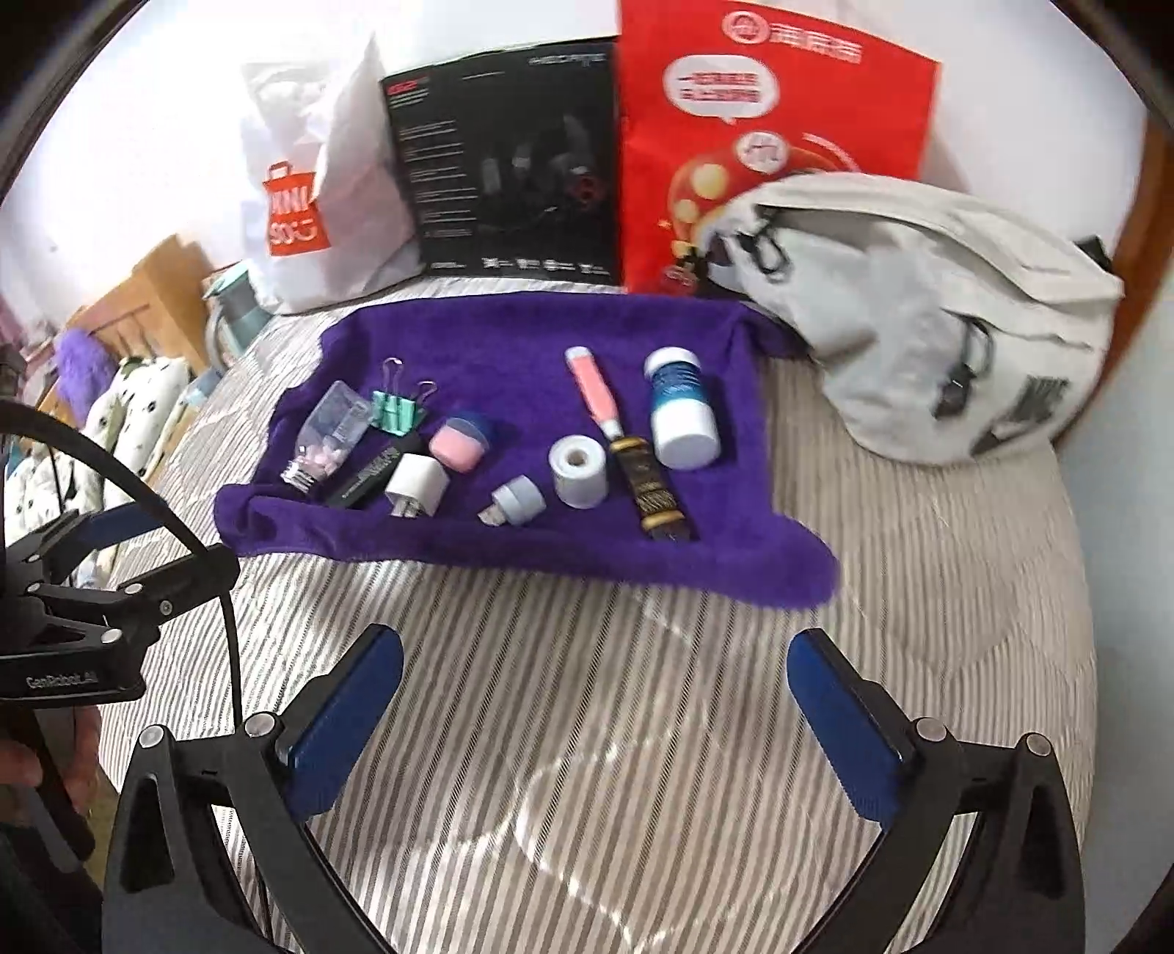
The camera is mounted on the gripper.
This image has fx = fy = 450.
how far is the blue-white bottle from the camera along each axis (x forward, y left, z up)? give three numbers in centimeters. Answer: (25.2, -4.9, 5.2)
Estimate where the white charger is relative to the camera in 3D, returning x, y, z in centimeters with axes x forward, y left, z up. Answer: (24.6, 10.3, 0.9)
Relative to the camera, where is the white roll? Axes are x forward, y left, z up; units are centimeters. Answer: (25.2, 0.9, 2.2)
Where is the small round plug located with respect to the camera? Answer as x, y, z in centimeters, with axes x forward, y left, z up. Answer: (24.6, 4.2, -0.1)
